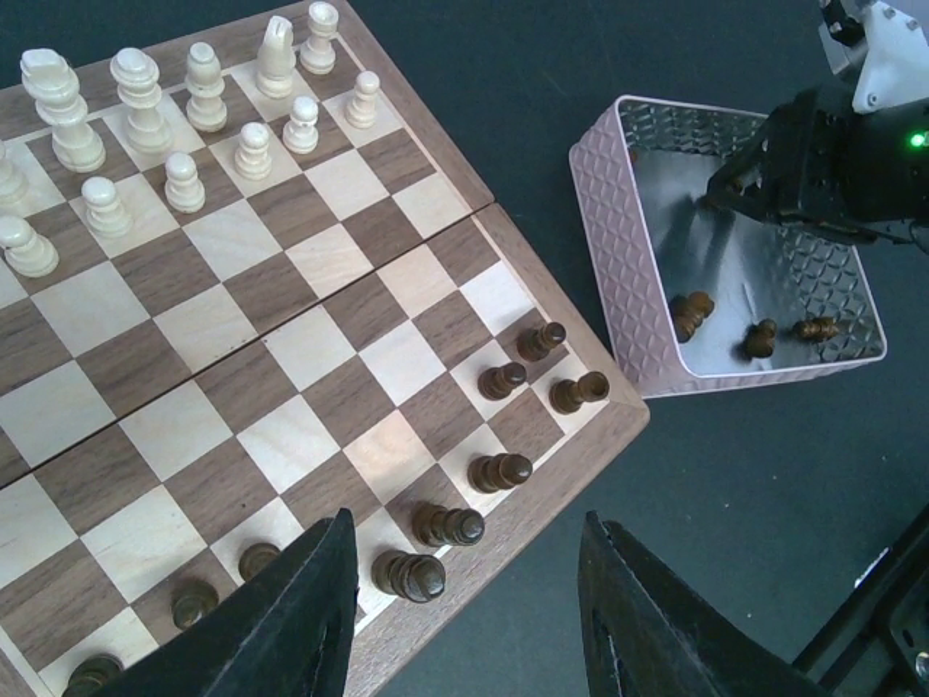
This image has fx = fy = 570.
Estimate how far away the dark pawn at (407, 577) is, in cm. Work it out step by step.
Real size ≈ 1.4 cm
Opposite edges: (405, 598), (411, 555)
Size in pixels = √((411 − 405)² + (598 − 555)²) = 43 px
Depth = focal length × real size / size in pixels = 570 × 1.4 / 43 = 18.6 cm
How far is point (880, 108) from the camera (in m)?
0.284
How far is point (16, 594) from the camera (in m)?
0.188
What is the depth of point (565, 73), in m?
0.386
